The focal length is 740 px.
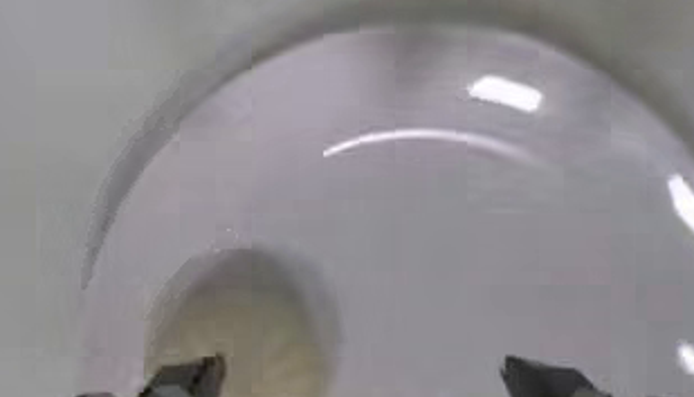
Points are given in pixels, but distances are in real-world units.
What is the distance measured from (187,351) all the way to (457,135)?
0.534 ft

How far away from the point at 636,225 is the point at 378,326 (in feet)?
0.441

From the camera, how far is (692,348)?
362mm

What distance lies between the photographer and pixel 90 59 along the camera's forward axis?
34.4cm

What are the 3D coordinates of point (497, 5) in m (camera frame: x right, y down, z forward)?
(0.073, -0.094, 0.358)

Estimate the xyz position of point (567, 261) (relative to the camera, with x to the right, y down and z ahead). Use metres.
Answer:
(0.107, 0.030, 0.359)

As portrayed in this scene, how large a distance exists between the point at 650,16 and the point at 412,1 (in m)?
0.118

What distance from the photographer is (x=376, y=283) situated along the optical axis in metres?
0.353

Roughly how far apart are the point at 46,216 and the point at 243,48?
12.3 cm

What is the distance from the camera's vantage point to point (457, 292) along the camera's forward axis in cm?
35.5

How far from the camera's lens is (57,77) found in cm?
34.3

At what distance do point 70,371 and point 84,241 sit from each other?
6.2 centimetres

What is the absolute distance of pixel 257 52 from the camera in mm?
350

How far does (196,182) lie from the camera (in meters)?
0.336

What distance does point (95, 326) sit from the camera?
330mm

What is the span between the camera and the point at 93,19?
1.130 feet

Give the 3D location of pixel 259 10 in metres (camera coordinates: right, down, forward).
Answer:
(-0.042, -0.090, 0.350)

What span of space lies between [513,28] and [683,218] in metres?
0.124
